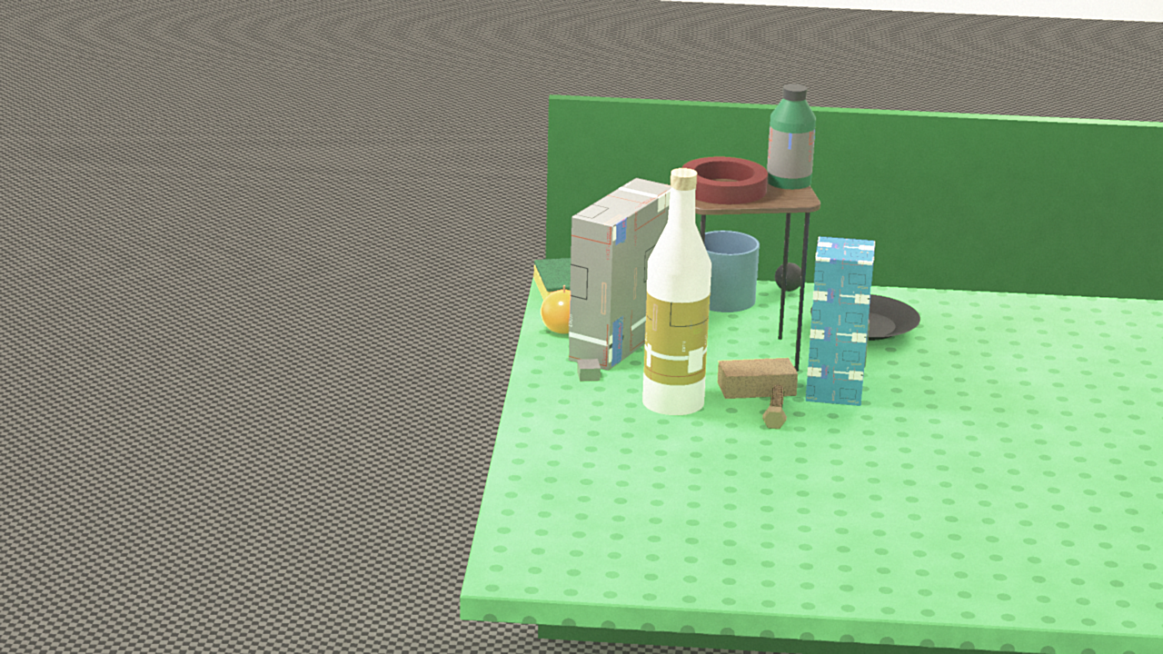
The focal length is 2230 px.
- Seen from the camera, which is farther off, the point at column 8, row 439 or the bottle at column 791, row 141?
A: the bottle at column 791, row 141
B: the point at column 8, row 439
- B
- Determine the distance from the bottle at column 791, row 141 to the point at column 769, row 287.
A: 0.2 metres
B: 0.4 metres
C: 0.1 metres
- B
- Tell me whether the point at column 769, row 287 is closer to the camera than the point at column 660, row 506.
A: No
B: Yes
- A
- Straight-line distance, the point at column 8, row 439 to the box at column 756, row 377?
A: 1.1 metres
B: 2.1 metres
C: 0.5 metres
- B
